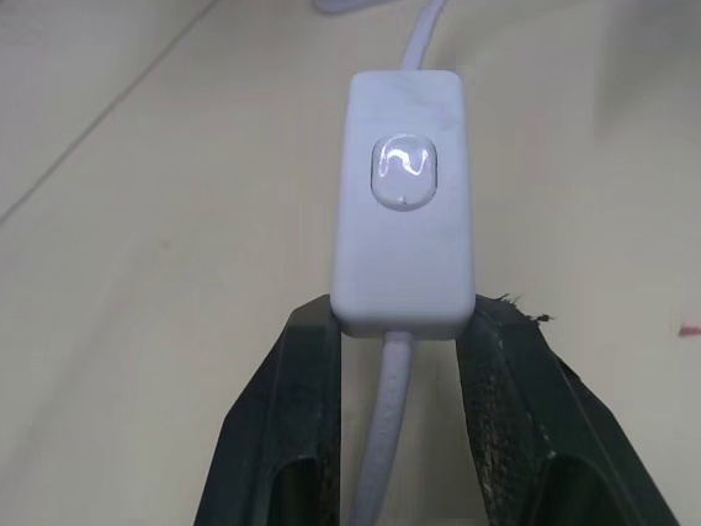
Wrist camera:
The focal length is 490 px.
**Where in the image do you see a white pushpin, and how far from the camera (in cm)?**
No white pushpin visible

